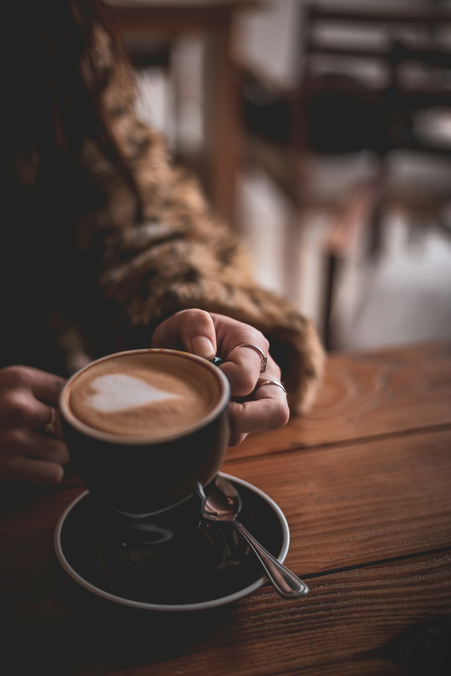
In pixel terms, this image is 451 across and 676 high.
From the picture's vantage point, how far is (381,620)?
0.38 meters

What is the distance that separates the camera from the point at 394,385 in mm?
687

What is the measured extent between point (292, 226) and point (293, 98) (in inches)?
33.0

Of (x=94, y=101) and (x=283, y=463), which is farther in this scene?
(x=94, y=101)

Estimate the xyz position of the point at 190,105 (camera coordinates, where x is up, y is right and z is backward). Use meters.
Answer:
(1.64, -0.25, -3.91)

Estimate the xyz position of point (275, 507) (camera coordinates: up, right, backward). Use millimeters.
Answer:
(-135, 40, -442)

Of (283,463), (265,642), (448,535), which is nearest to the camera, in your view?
(265,642)

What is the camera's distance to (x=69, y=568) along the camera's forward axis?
0.39 m

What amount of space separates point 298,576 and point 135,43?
271cm

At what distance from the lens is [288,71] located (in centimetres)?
440

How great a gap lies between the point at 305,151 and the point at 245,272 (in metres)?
1.27

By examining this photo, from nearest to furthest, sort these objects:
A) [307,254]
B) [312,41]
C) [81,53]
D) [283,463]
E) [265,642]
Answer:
[265,642], [283,463], [81,53], [312,41], [307,254]

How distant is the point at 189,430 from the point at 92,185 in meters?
0.56

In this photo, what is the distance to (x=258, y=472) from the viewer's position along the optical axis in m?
0.53

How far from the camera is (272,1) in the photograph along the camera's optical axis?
3986 mm

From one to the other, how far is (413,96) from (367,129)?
0.20 m

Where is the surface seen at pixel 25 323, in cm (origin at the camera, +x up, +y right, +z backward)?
(2, -29, -80)

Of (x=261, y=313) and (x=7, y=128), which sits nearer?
(x=261, y=313)

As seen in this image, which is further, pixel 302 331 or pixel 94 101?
pixel 94 101

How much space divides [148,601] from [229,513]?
93mm

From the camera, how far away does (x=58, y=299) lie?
2.65ft

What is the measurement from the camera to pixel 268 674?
0.35 metres

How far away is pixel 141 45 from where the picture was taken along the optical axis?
2.54m
